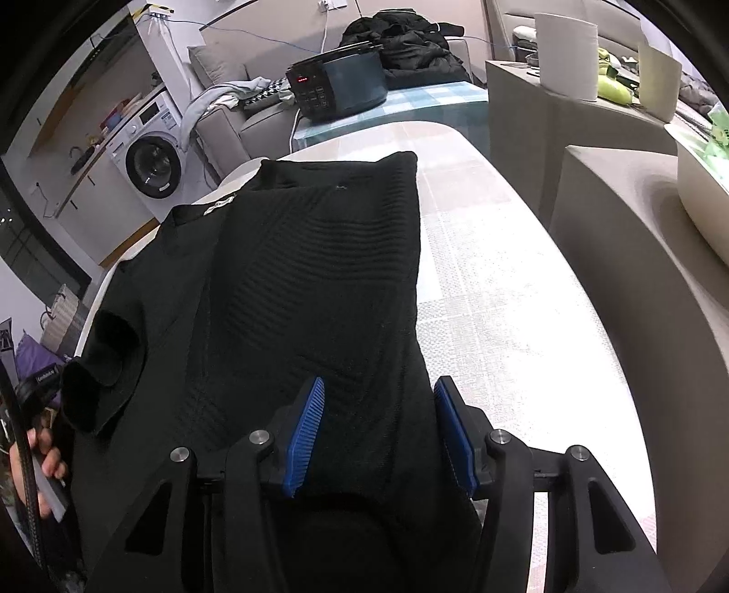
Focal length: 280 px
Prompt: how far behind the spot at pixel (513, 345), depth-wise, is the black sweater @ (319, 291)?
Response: 1.1 in

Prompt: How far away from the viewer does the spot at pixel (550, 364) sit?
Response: 4.9 in

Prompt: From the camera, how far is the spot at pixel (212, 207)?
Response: 12.8 in

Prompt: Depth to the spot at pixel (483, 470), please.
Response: 2.6 in

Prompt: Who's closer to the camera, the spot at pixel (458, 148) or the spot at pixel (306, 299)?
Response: the spot at pixel (306, 299)

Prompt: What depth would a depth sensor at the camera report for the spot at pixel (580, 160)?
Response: 4.9 in

